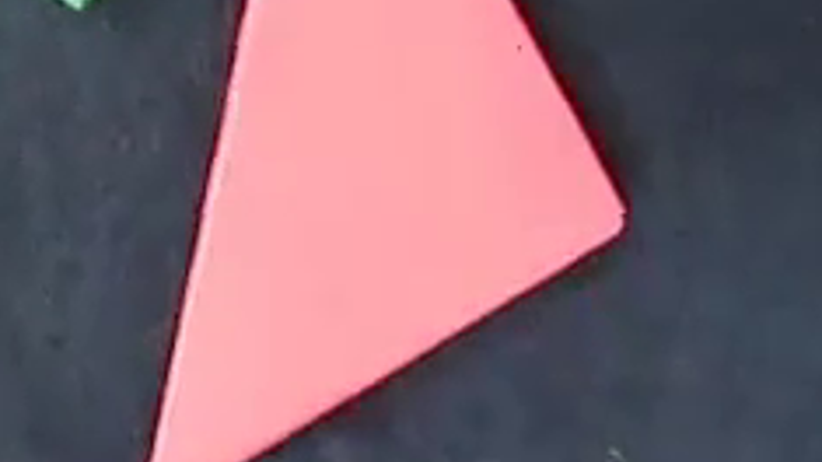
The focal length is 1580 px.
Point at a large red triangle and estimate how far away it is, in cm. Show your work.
Pixel: (407, 176)
Edge pixels: (231, 87), (598, 164)
Apparent size = √((598 - 231)² + (164 - 87)²) = 375 px
Physical size ≈ 4.6 cm
Depth = focal length · physical size / apparent size = 1580 · 4.6 / 375 = 19.4 cm
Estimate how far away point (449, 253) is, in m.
0.199
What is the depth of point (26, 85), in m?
0.194
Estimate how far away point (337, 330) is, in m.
0.204
